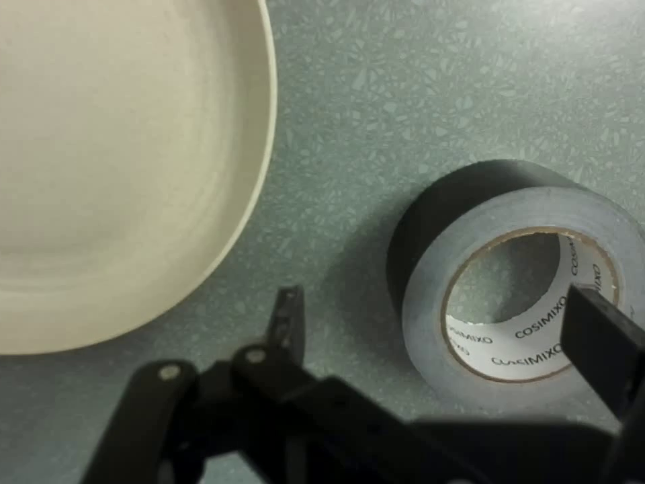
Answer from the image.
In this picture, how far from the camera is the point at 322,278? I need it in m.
Roughly 0.272 m

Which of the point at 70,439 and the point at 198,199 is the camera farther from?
The point at 70,439

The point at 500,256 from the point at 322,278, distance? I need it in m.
Roughly 0.099 m

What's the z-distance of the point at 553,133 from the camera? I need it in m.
Roughly 0.244 m

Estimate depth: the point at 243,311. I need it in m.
Roughly 0.278 m

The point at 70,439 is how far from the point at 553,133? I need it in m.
Roughly 0.329 m

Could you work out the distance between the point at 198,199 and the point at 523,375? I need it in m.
Roughly 0.182 m

